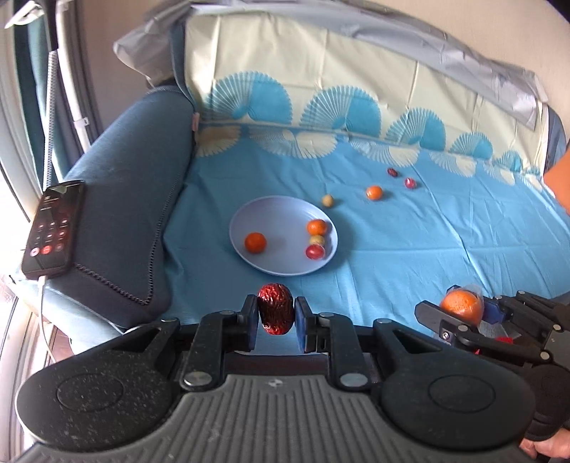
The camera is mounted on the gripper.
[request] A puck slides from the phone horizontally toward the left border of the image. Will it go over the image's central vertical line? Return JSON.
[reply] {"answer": "no"}
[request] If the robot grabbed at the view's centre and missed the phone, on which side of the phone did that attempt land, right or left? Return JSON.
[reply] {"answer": "right"}
